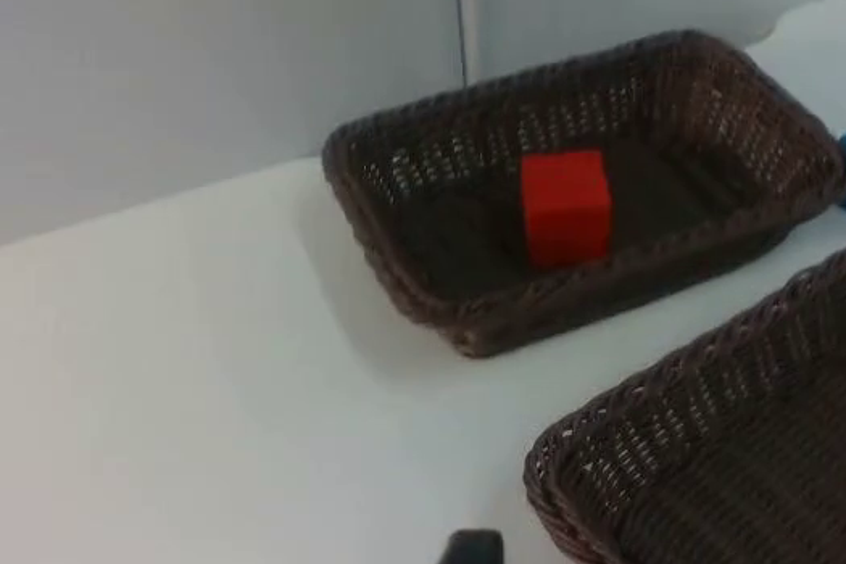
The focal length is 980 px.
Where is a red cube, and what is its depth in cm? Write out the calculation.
Location: (568, 203)
Edges: (523, 212), (610, 205)
Size in pixels = √((610 - 523)² + (212 - 205)²) = 87 px
Actual size ≈ 5.1 cm
Depth = focal length × actual size / size in pixels = 980 × 5.1 / 87 = 57.4 cm
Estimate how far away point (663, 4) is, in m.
0.771
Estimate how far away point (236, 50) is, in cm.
63.8
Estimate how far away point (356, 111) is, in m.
0.710
